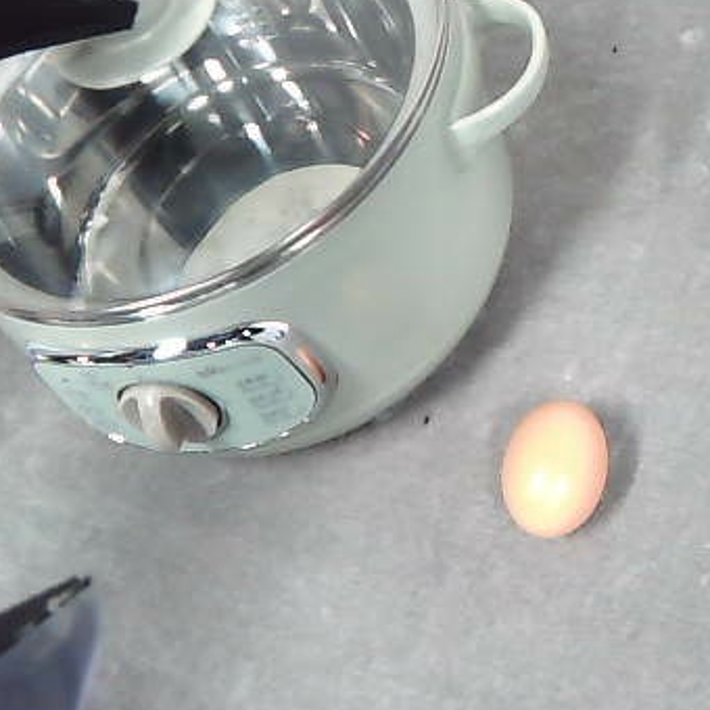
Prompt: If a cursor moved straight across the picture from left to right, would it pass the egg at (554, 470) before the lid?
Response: no

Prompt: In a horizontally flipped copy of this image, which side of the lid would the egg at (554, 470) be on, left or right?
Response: left

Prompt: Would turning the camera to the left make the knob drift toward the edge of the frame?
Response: no

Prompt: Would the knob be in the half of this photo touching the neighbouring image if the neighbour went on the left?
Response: yes

